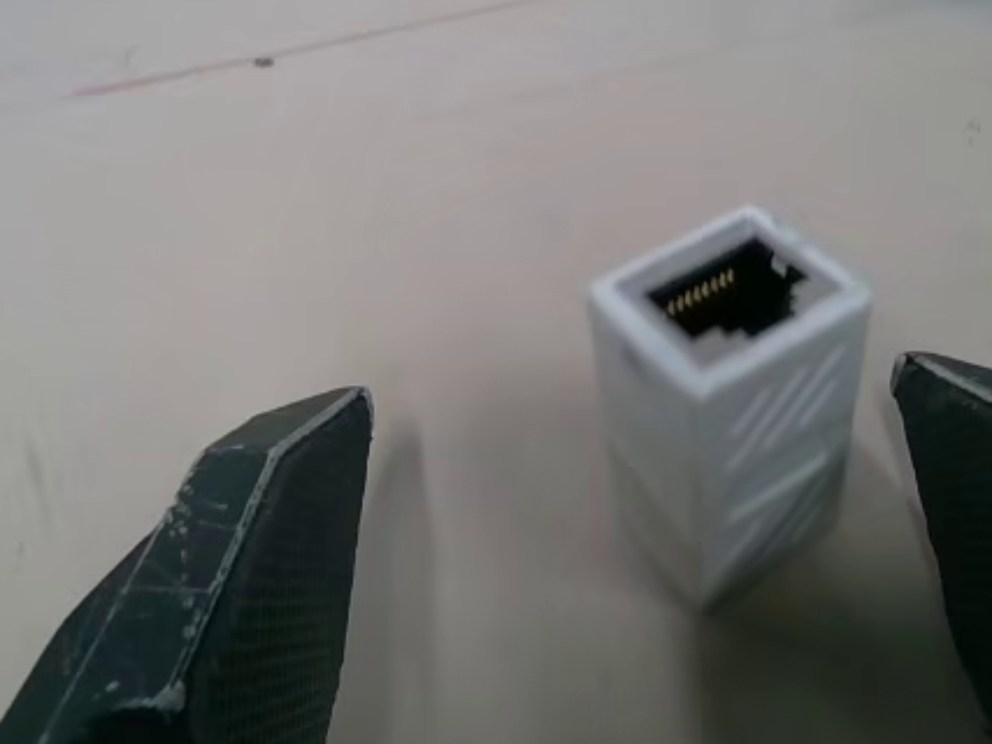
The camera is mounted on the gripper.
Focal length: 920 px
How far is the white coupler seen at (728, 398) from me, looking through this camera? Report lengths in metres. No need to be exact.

0.08 metres.

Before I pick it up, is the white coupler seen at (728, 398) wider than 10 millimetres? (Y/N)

Y.

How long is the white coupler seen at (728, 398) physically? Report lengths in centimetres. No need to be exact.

4 centimetres.

